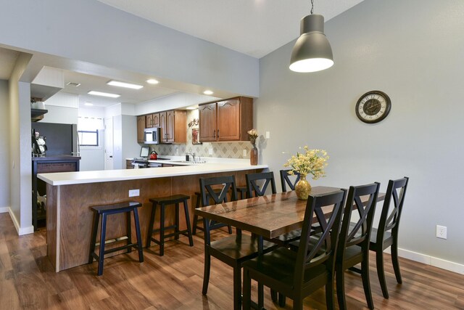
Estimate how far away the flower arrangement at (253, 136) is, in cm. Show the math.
Edge pixels: (250, 129), (255, 144)
True span: about 26.3 cm
Span in the image = sqrt((255 - 250)^2 + (144 - 129)^2) = 16 px
Focal length: about 260 px
Distance from the camera = focal length * true span / span in the image = 260 * 26.3 / 16 = 427.4 cm
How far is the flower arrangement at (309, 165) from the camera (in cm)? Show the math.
Edge pixels: (284, 163), (325, 172)
True span: about 36.3 cm
Span in the image = sqrt((325 - 284)^2 + (172 - 163)^2) = 42 px
Distance from the camera = focal length * true span / span in the image = 260 * 36.3 / 42 = 224.7 cm
